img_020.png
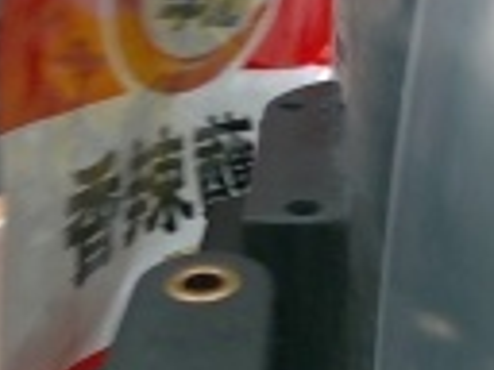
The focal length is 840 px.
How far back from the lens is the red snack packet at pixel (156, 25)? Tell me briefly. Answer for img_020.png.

The camera is 191 millimetres from the red snack packet at pixel (156, 25).

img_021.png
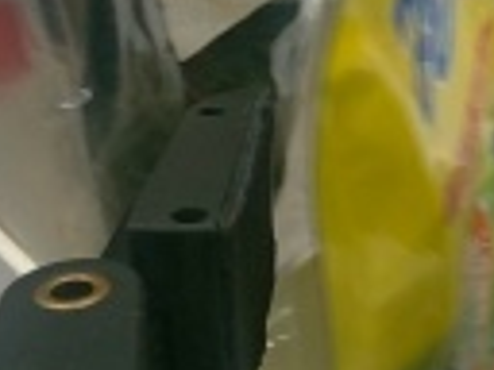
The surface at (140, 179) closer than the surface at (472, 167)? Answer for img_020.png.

no

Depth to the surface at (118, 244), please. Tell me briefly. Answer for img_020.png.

The surface at (118, 244) sits about 198 millimetres away.

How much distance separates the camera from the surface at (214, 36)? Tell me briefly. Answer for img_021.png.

Depth: 169 millimetres.

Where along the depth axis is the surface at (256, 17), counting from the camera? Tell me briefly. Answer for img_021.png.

It's about 177 millimetres away.

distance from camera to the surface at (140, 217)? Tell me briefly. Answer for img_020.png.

Around 204 millimetres.

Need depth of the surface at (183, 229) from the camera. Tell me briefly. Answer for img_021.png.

Around 81 millimetres.

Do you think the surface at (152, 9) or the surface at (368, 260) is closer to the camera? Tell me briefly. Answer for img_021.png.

The surface at (368, 260) is nearer.

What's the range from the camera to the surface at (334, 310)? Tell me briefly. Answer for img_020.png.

Roughly 87 millimetres.

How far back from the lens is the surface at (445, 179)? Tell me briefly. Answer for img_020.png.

Its depth is about 74 millimetres.

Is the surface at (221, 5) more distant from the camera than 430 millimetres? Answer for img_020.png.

no

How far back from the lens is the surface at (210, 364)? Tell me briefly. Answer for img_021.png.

84 millimetres from the camera.

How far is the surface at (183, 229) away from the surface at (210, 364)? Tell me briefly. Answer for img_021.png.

It comes to 14 millimetres.

